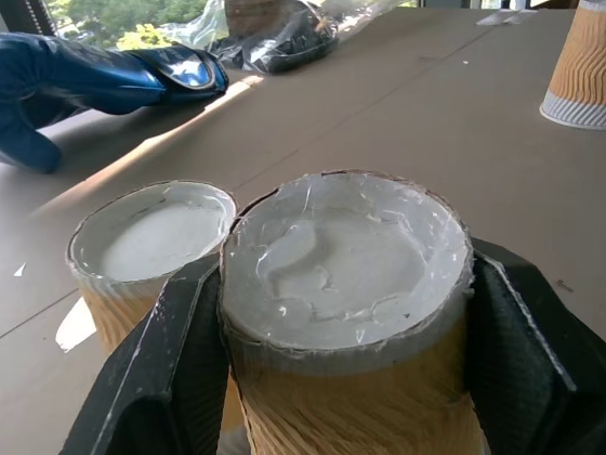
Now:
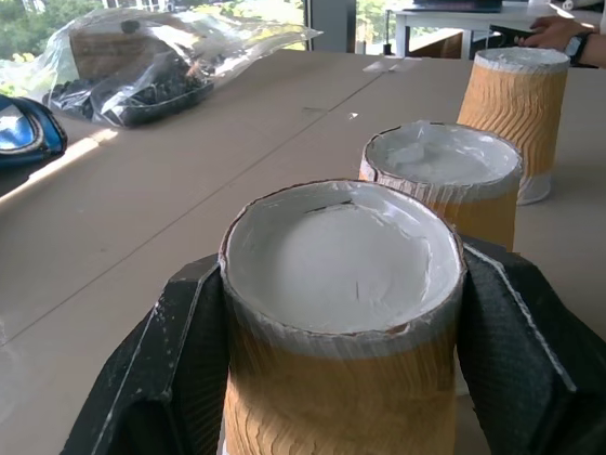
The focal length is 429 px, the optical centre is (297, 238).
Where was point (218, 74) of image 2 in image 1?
[342, 29]
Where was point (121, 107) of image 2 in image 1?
[268, 56]
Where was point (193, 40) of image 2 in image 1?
[321, 0]
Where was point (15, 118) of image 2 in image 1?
[197, 64]
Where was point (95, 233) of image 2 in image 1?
[261, 144]
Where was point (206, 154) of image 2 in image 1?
[337, 93]
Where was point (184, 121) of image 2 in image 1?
[316, 69]
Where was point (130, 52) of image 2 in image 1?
[272, 12]
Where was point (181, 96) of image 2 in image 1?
[313, 48]
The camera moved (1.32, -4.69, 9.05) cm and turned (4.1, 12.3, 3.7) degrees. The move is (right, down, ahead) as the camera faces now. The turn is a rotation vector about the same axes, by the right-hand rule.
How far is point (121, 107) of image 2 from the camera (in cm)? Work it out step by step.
In image 1: (268, 56)
Lens distortion: small
Corrected for the turn = (268, 56) rotated by (-4.1, -12.3, -3.7) degrees = (164, 90)
Shift in x = 164 - 121 = 43 px
Pixels from centre = 164 - 297 = -133 px
Depth = (focal length * move right - pixels from centre * move ahead) / shift = (429 * 1.32 - (-133) * 9.05) / 43 = (566.28 - (-1203.65)) / 43 = 1769.93 / 43 = 41.2 cm
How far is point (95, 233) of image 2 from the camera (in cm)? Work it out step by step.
In image 1: (261, 144)
Lens distortion: small
Corrected for the turn = (261, 144) rotated by (-4.1, -12.3, -3.7) degrees = (161, 178)
Shift in x = 161 - 95 = 66 px
Pixels from centre = 161 - 297 = -136 px
Depth = (focal length * move right - pixels from centre * move ahead) / shift = (429 * 1.32 - (-136) * 9.05) / 66 = (566.28 - (-1230.8)) / 66 = 1797.08 / 66 = 27.2 cm
